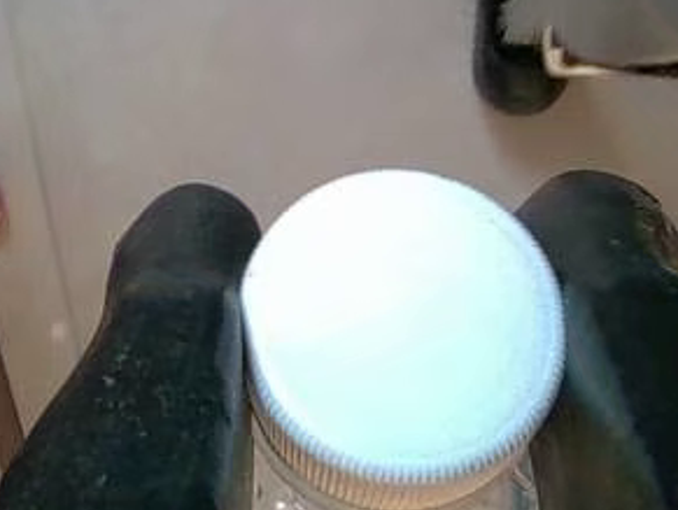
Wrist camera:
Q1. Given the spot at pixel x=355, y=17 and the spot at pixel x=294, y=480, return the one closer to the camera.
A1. the spot at pixel x=294, y=480

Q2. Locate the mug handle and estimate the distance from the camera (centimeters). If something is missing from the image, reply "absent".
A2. absent

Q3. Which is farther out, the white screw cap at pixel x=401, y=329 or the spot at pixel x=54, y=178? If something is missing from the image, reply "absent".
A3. the spot at pixel x=54, y=178

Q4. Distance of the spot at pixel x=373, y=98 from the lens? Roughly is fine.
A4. 62 cm

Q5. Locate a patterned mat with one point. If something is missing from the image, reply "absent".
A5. absent

